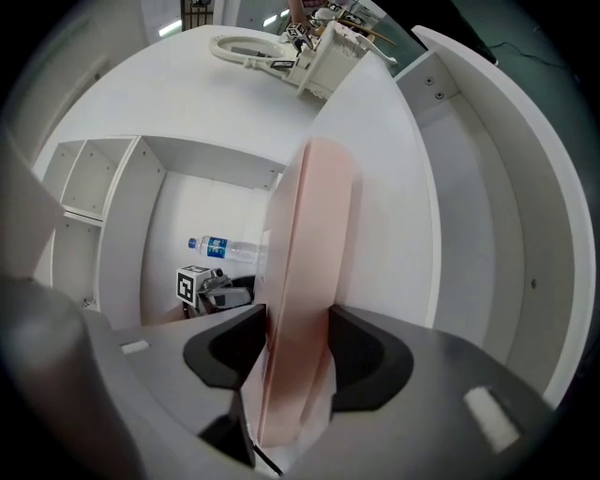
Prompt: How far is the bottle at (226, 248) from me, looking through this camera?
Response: roughly 0.405 m

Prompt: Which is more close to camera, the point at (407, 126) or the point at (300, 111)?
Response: the point at (407, 126)

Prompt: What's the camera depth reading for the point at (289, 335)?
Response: roughly 0.092 m

